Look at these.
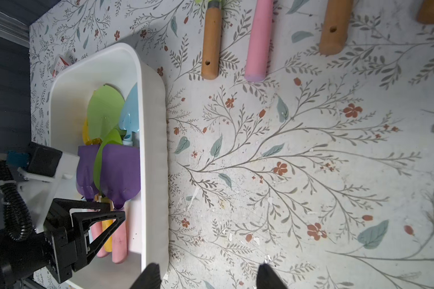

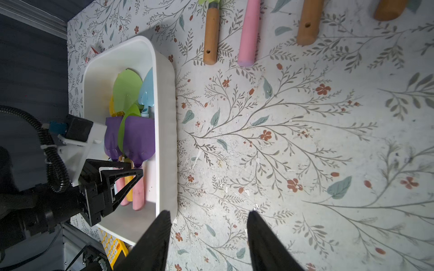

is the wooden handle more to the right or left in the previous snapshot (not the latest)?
right
